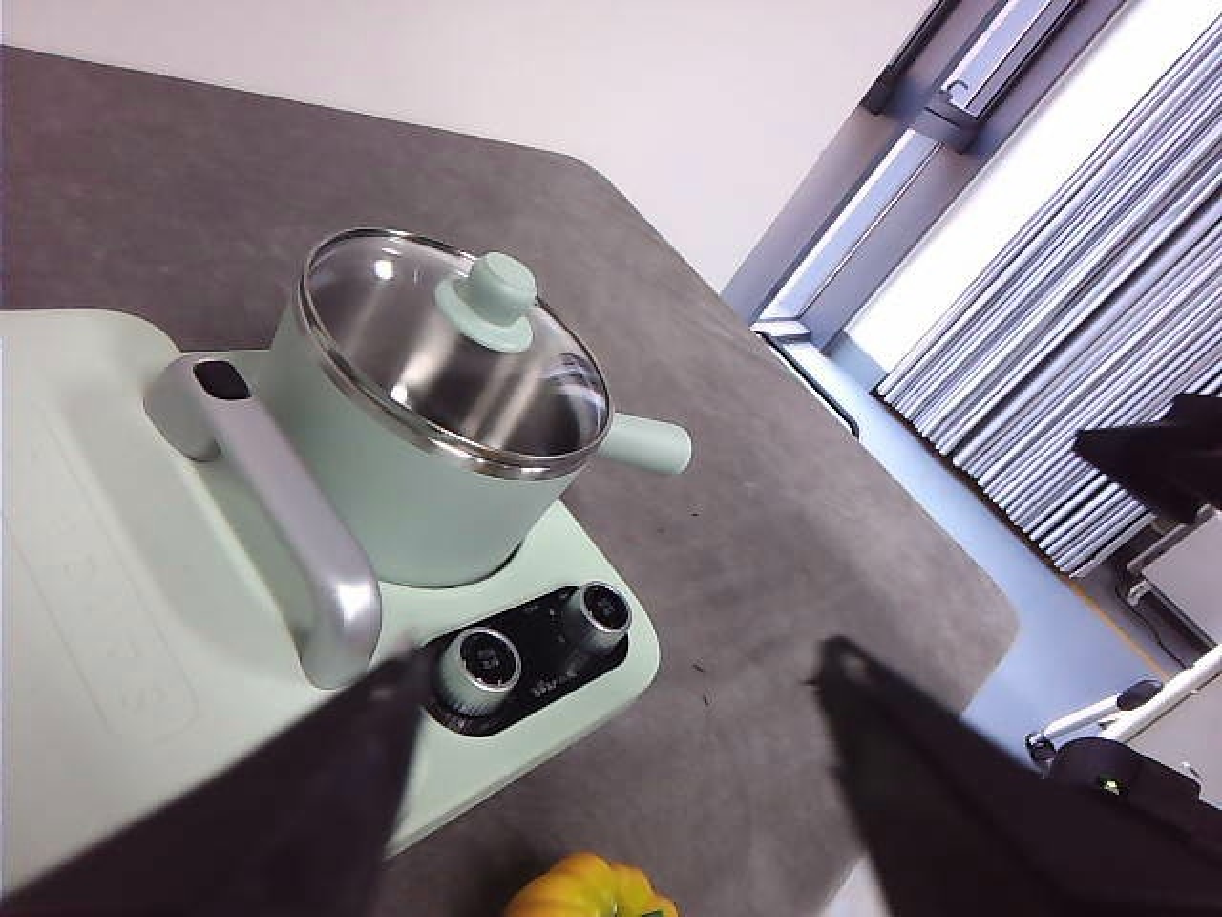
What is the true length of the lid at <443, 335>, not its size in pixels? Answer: 15.5 cm
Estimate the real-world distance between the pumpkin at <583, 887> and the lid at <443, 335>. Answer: 23.8 cm
